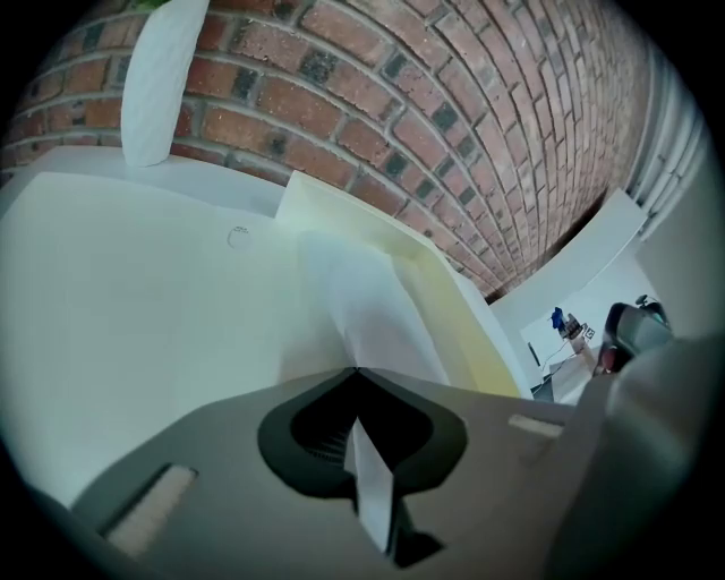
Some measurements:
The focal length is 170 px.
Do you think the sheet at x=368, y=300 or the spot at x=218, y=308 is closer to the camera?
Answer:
spot at x=218, y=308
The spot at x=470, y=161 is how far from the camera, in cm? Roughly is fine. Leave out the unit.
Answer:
25
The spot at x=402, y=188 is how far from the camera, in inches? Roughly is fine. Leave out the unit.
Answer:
11
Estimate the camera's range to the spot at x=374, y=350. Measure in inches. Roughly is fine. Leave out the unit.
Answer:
6
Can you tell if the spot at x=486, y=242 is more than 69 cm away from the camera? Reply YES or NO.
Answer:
NO
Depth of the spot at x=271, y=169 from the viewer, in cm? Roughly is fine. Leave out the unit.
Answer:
20
